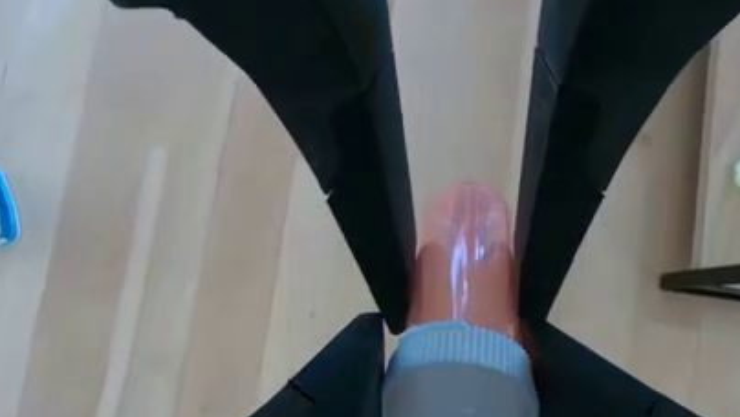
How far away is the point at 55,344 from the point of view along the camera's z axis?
367 mm

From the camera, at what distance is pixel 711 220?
1.131 feet

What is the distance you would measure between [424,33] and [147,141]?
19.5 centimetres

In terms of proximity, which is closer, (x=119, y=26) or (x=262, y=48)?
(x=262, y=48)

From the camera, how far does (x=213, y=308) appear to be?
37.3 centimetres

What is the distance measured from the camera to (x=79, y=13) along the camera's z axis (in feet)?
1.332

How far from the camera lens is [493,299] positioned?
0.341ft

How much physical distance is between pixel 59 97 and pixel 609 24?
393 mm

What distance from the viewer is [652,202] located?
392mm

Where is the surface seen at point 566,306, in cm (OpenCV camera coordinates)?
(12.9, 6.4, 37.8)

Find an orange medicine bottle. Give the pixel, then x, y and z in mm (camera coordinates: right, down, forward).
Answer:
(462, 282), at (17, 14, 107)

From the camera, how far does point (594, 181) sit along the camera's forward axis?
97mm

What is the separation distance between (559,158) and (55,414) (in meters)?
0.367

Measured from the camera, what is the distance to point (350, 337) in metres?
0.090

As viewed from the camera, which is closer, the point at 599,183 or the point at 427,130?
the point at 599,183

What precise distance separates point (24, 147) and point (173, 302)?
5.41 inches

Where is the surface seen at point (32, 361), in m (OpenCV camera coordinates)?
(-0.204, 0.093, 0.365)

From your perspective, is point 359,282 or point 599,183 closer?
point 599,183
